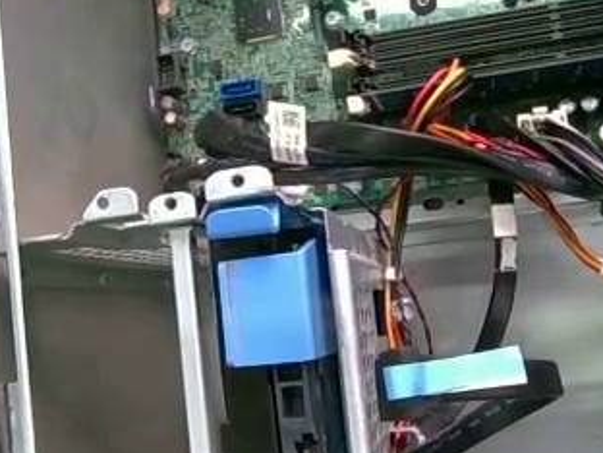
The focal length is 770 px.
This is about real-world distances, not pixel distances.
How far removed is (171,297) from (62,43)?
0.388ft

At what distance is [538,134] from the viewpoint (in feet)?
0.898

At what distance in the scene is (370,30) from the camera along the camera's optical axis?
329 mm

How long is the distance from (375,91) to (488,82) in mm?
43

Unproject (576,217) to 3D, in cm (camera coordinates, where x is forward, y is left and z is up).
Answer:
(31.4, -11.4, 0.4)

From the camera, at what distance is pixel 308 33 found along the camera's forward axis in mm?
337

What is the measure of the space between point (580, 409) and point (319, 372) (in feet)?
0.558

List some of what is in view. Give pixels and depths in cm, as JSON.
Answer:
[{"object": "blue plug", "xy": [453, 376], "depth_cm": 15.1}]

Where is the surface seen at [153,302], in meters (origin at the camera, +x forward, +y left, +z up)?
(0.322, 0.061, -0.032)

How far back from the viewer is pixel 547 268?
1.043 ft

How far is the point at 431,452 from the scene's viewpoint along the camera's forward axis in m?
0.217

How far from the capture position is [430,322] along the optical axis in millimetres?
326

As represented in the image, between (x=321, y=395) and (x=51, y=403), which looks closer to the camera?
(x=321, y=395)

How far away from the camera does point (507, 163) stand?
0.830ft

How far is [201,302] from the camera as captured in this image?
7.64 inches

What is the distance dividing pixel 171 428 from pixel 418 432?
12.6 cm

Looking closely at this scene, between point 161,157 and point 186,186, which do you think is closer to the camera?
point 186,186

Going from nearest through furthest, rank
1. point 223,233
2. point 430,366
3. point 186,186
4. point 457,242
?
point 430,366, point 223,233, point 186,186, point 457,242
